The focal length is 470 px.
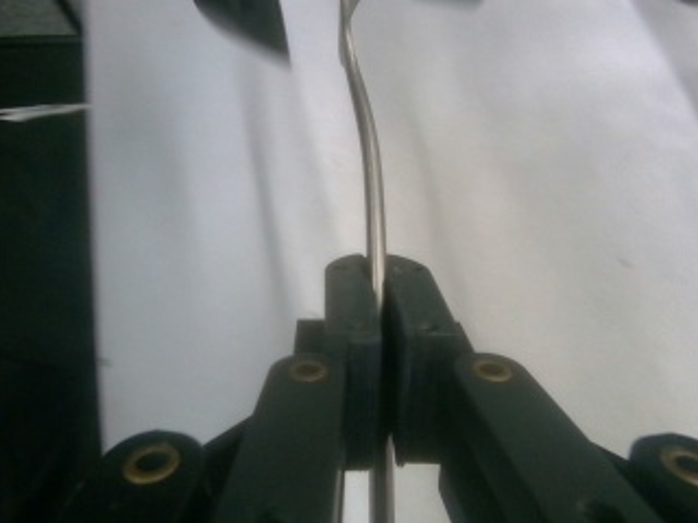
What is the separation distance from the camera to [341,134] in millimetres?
185

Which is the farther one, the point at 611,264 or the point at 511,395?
the point at 611,264

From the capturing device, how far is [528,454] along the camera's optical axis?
5.6 cm

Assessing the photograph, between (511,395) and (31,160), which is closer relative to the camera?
(511,395)

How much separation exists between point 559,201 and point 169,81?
0.160 metres

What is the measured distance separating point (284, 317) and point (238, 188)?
52 millimetres

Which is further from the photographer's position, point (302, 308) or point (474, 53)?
point (474, 53)

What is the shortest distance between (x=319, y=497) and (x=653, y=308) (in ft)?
0.552

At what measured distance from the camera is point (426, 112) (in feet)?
0.630

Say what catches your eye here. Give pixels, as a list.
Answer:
- handle [369,164]

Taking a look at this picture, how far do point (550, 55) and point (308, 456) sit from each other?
21.0 cm

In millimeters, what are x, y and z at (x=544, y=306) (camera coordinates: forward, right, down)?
(170, 69, 16)

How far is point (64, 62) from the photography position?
0.311 metres

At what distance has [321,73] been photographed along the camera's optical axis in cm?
19.3

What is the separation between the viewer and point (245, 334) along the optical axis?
6.19 inches

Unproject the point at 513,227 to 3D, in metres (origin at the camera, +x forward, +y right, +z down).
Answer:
(0.179, 0.061, -0.013)

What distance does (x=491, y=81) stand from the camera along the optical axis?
0.200 metres

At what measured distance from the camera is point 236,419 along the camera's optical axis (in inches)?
5.84
